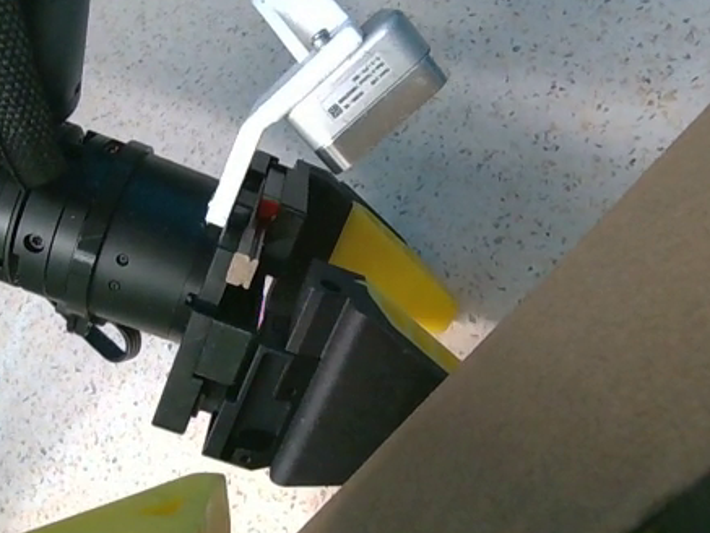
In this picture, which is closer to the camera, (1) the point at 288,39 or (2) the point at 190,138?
(1) the point at 288,39

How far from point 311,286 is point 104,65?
37.4 centimetres

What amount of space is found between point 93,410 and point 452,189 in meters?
0.25

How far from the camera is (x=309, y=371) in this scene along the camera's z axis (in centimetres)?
17.0

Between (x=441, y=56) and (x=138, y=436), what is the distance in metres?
0.26

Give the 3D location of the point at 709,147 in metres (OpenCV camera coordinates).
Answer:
(0.041, -0.014, 0.076)

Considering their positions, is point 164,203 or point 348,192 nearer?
point 164,203

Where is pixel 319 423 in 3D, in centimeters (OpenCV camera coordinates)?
(-1.0, 4.2, 17.0)

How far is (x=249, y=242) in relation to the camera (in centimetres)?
17.4

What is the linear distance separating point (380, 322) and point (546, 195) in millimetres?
137

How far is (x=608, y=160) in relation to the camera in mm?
259

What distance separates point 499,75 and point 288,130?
11.8 cm

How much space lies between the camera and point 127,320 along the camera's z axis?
0.630 feet

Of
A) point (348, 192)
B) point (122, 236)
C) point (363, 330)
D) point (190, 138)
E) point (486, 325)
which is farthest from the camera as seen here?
point (190, 138)

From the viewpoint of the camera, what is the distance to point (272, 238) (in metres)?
0.20

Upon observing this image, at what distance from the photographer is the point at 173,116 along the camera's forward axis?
403 millimetres

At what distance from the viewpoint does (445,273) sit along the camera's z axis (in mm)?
283

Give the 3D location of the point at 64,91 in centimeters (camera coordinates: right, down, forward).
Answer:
(-7.5, -4.5, 16.0)

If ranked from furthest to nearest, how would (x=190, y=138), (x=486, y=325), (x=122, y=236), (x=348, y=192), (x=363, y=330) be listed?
(x=190, y=138) → (x=486, y=325) → (x=348, y=192) → (x=122, y=236) → (x=363, y=330)

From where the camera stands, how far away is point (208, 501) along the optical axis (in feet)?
0.26

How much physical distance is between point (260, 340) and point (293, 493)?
15.2 cm

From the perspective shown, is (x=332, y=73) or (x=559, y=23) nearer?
(x=332, y=73)

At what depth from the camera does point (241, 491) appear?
1.016ft
